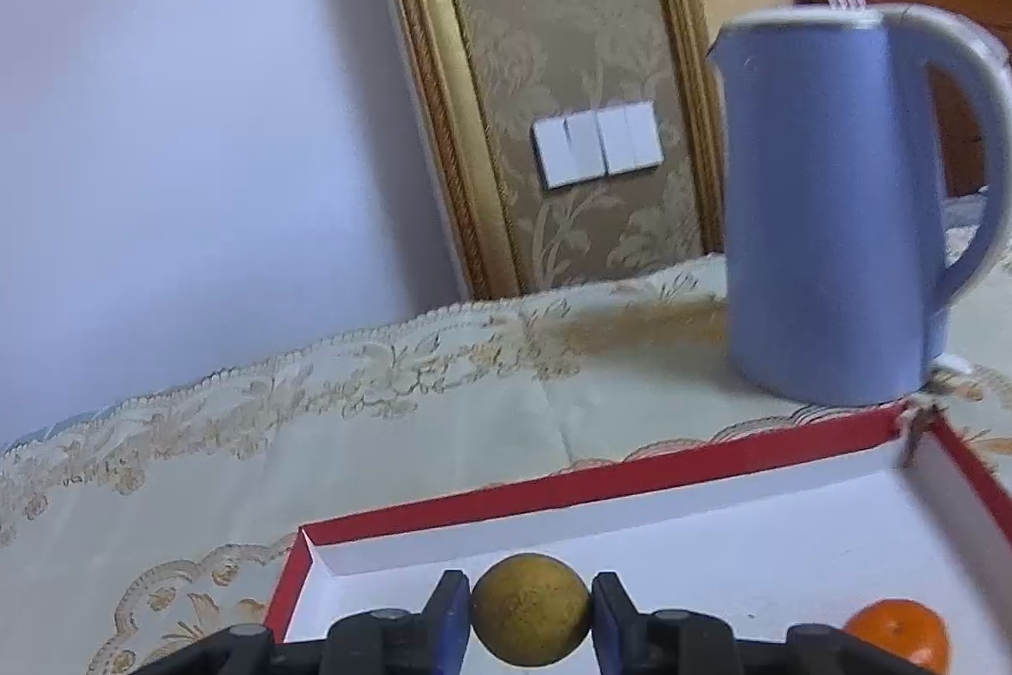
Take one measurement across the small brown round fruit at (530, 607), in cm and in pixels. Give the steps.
Physical size ≈ 2.5 cm
Edge pixels: (528, 553), (533, 667)
Size in pixels = √((533 - 528)² + (667 - 553)²) = 114 px
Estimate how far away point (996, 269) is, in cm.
48.3
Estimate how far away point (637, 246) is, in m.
0.893
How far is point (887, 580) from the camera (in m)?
0.242
